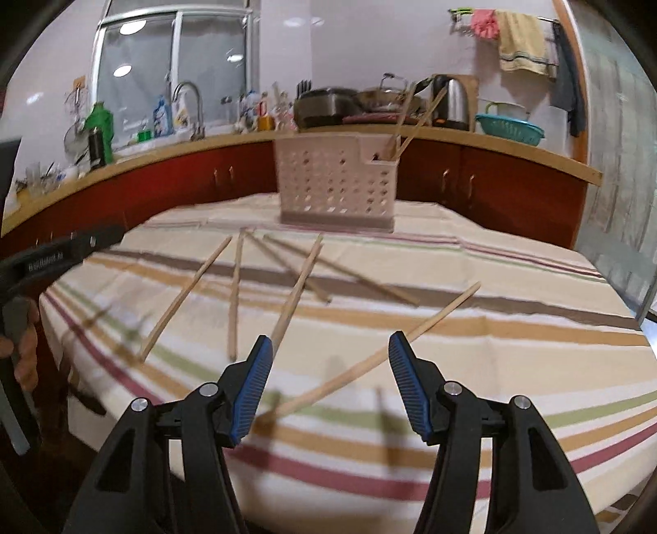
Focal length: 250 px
Taking depth into account, pixel (444, 122) and pixel (470, 276) are 71.1 cm apart.
Taking depth into account, pixel (210, 237) and pixel (384, 427) are 37.3 cm apart.
Taking depth into account, pixel (446, 424) and pixel (180, 394) are 16.4 cm apart.
The z-distance from the camera to pixel (470, 276) is 25.5 cm.
The estimated depth of pixel (446, 424) from the camera is 6.2 cm.
Measured from the camera, pixel (444, 122) is 67.5 cm away.
The distance from the camera to pixel (210, 237) exceeds that to pixel (384, 427) by 25.4 cm.
Measured from the camera, pixel (171, 459) is 9.6 cm away.
